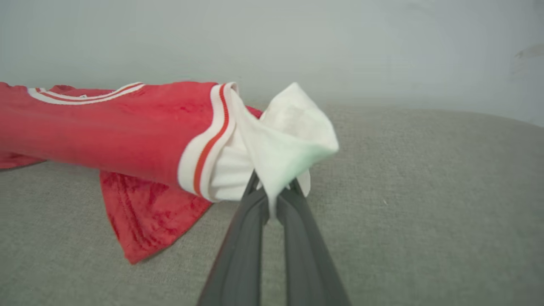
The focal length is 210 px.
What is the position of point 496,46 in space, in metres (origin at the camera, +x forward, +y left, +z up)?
(0.311, -0.366, 0.168)

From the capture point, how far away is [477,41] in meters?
0.310

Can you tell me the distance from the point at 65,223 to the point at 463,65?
57.0cm

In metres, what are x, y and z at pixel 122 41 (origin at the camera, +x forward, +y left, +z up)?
(0.373, 0.275, 0.201)

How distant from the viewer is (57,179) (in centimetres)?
18.8

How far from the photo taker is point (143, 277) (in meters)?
0.136

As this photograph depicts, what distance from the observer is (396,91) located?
1.296 feet

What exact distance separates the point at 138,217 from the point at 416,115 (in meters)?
0.327

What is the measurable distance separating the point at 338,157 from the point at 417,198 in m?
0.076

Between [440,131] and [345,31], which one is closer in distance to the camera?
[440,131]

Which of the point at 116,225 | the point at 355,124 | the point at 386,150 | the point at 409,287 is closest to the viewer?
the point at 409,287

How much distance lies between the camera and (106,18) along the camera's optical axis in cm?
34.2

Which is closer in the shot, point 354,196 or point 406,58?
point 354,196

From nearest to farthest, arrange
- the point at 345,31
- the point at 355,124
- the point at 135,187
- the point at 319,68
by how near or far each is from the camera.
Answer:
the point at 135,187 < the point at 355,124 < the point at 345,31 < the point at 319,68

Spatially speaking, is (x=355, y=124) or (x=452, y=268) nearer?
(x=452, y=268)

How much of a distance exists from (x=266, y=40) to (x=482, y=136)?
33.2cm

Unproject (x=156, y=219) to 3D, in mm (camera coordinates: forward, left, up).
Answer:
(164, 92, -56)

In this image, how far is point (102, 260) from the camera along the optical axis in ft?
0.469

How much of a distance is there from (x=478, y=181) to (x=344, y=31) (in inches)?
10.65

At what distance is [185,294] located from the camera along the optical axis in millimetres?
131

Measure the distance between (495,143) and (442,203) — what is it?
5.42 inches

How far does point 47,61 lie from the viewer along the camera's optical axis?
0.417 m

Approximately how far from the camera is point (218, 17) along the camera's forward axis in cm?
32.9
